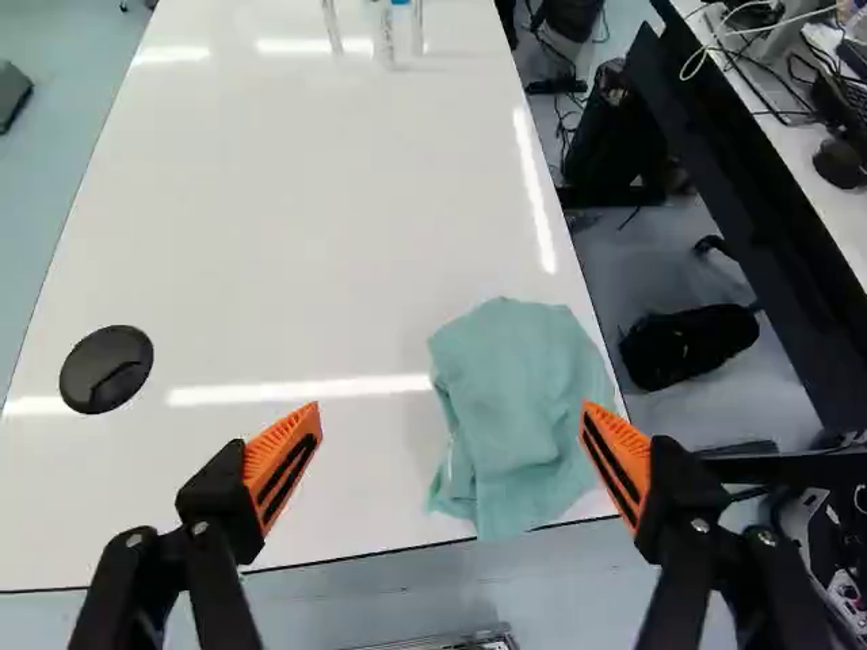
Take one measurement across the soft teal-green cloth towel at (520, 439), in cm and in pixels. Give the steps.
Physical size ≈ 18.6 cm
Endpoints: (520, 302), (520, 531)
Size in pixels = 531 − 302 = 229 px
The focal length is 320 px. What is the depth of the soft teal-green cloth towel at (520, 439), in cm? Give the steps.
Depth = focal length × physical size / size in pixels = 320 × 18.6 / 229 = 26.0 cm
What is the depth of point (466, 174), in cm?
42.5
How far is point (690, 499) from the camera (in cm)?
10.3
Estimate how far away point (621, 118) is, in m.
1.113
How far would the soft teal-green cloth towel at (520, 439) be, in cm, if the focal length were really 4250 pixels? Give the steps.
Depth = focal length × physical size / size in pixels = 4250 × 18.6 / 229 = 345.2 cm
